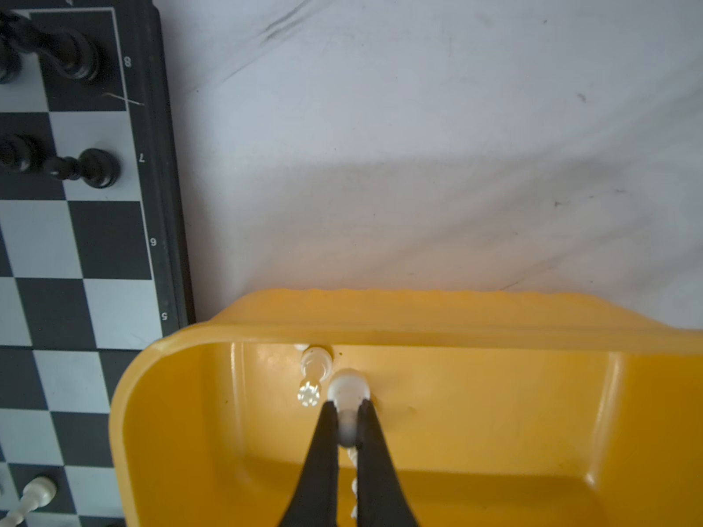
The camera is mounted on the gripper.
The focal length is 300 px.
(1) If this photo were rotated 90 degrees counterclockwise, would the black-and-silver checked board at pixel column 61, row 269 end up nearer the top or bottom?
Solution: Bottom
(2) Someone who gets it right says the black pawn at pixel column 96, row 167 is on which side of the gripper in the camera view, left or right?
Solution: Left
